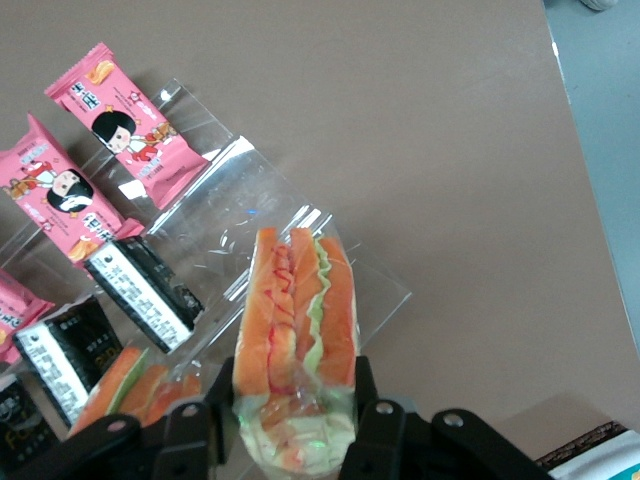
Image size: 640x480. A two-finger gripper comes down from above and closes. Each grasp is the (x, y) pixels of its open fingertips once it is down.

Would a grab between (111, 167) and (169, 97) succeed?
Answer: Yes

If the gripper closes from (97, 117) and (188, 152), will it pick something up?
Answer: No

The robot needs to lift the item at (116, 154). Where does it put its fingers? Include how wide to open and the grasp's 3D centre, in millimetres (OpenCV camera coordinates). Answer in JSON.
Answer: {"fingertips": [[112, 165], [173, 105]], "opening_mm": 71, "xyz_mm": [-151, -88, 319]}

